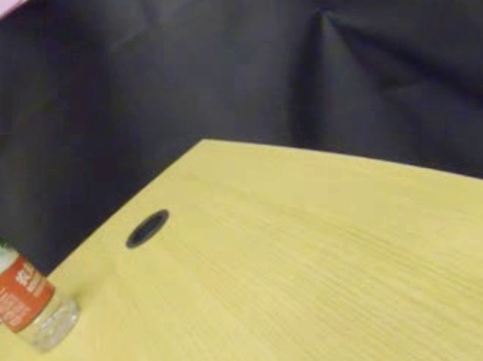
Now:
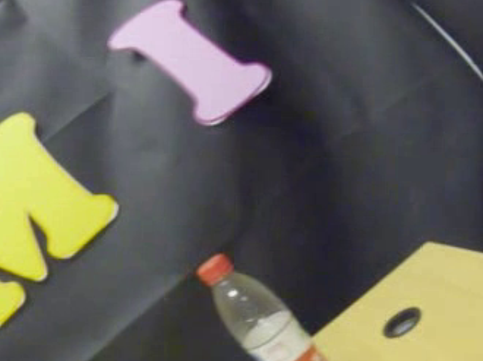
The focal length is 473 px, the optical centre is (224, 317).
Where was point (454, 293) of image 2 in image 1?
[205, 189]
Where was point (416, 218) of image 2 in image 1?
[203, 119]
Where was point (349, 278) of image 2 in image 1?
[118, 186]
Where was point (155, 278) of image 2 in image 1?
out of view
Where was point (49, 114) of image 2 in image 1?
out of view
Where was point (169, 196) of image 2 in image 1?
out of view
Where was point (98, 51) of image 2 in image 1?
out of view
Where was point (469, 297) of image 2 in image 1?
[219, 194]
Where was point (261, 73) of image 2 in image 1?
out of view
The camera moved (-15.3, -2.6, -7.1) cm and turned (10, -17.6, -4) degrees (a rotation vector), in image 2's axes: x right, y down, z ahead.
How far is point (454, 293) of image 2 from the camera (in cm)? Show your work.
Same point in image 1: (205, 189)
Lens distortion: too large to triangulate
Depth ≈ 54.7 cm
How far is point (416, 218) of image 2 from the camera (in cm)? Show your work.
Same point in image 1: (203, 119)
Lens distortion: too large to triangulate
Depth ≈ 83.7 cm
